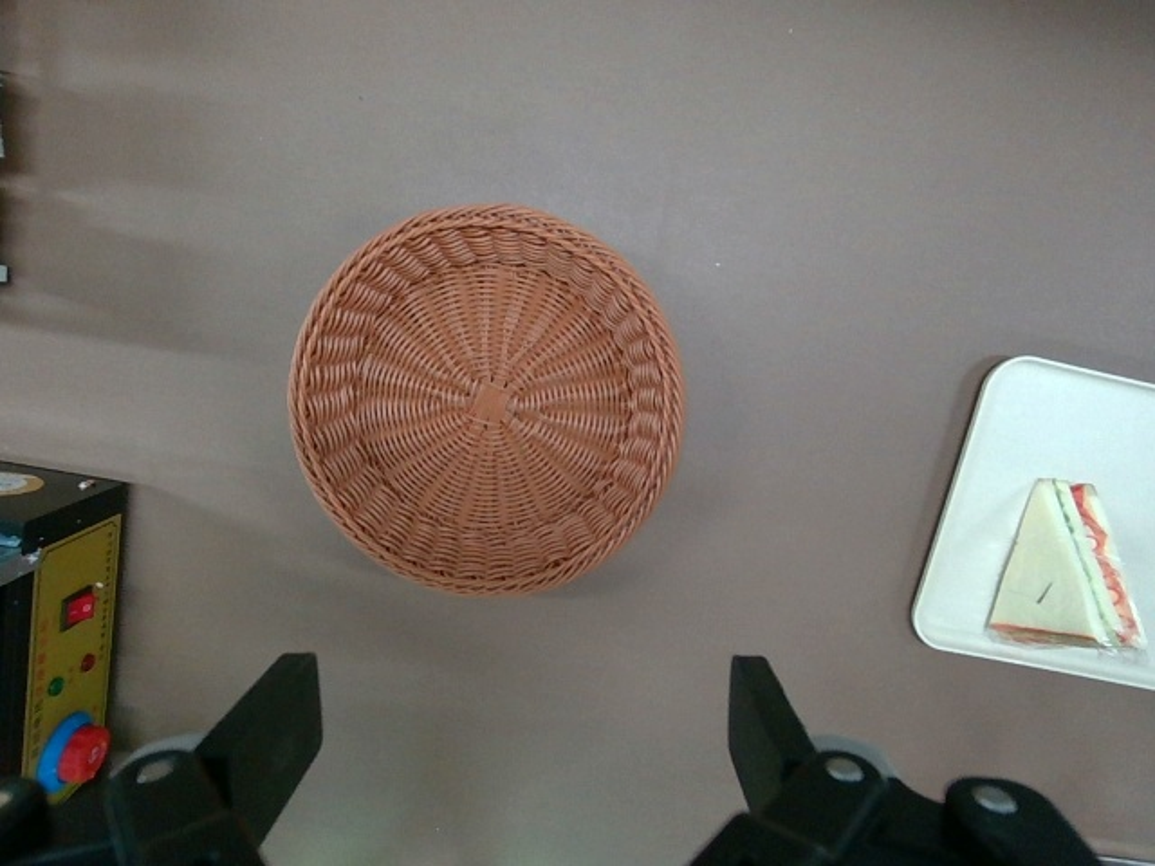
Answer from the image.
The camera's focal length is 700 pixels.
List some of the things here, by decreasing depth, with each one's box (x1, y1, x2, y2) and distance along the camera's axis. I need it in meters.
- white rectangular tray: [913, 357, 1155, 689]; 0.589 m
- round wicker basket: [289, 206, 684, 595]; 0.558 m
- sandwich: [989, 478, 1146, 650]; 0.550 m
- black yellow control box: [0, 462, 126, 801]; 0.491 m

